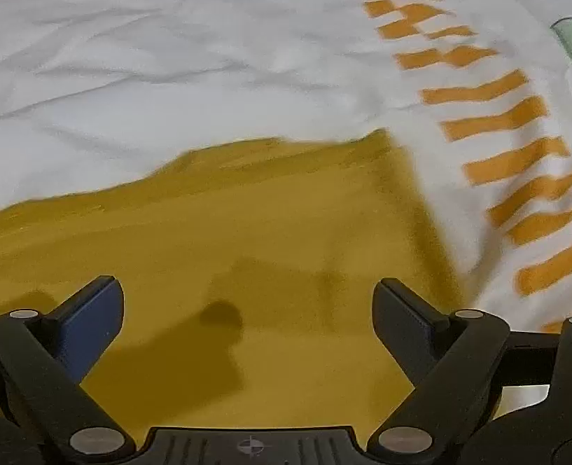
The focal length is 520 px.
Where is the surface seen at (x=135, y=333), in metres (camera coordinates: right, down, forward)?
(-0.059, 0.041, 0.199)

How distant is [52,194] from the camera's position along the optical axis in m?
0.222

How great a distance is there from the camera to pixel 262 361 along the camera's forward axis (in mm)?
202

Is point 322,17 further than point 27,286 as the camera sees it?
Yes

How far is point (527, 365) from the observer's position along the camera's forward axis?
0.306 feet

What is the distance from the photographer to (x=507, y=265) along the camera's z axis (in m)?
0.247

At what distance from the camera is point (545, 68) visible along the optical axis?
33.7cm

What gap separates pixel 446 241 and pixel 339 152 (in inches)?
2.76

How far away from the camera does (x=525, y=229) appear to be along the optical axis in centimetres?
25.6

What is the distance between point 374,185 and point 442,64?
12.3 cm

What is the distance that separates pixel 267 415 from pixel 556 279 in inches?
6.43

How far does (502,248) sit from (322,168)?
0.102 meters

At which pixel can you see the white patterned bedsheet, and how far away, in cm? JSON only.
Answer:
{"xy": [87, 9], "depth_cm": 29.3}

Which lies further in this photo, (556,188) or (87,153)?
(556,188)

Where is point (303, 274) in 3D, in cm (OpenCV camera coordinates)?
(0.8, 1.8, 22.4)

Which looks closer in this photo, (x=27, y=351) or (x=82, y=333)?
(x=27, y=351)

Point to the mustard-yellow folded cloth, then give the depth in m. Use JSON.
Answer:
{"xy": [128, 260], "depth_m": 0.213}

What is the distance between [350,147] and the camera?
26.4 centimetres

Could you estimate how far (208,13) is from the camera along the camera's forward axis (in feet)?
1.002
